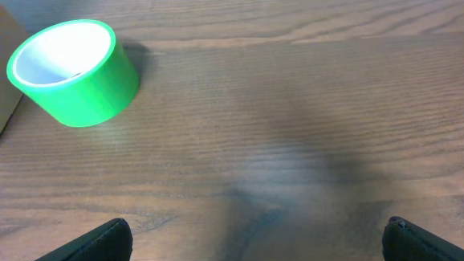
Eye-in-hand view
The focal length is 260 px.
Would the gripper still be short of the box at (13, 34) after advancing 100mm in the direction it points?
yes
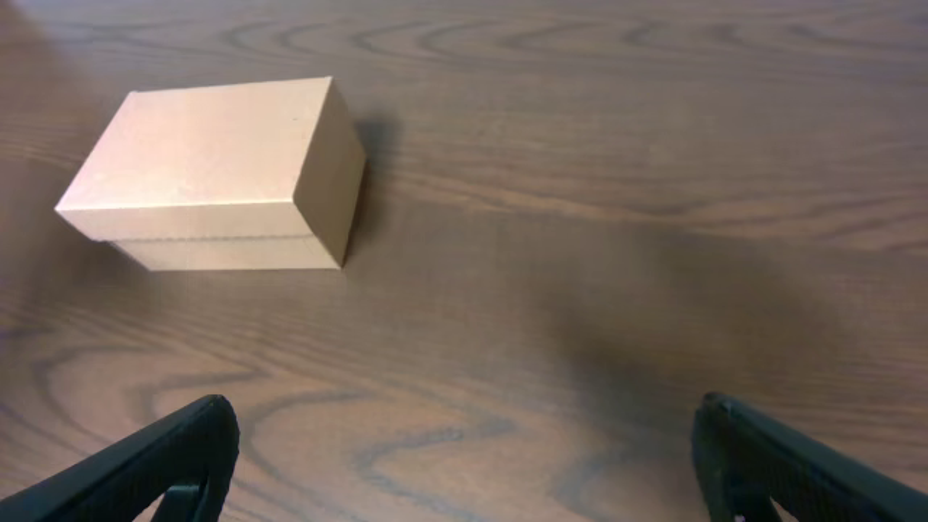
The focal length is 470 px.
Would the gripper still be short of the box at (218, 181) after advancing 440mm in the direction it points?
no
